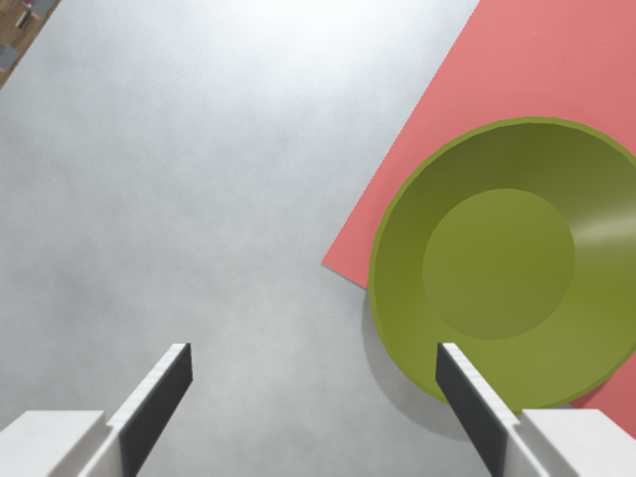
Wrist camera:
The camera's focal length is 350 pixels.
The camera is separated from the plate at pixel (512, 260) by 0.19m.
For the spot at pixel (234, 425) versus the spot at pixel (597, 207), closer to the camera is the spot at pixel (597, 207).
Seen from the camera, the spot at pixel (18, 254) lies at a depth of 0.19m.
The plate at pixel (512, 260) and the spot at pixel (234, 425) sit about 0.19m from each other.
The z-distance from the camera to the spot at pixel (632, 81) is 0.18m.
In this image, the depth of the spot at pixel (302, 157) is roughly 0.19m.
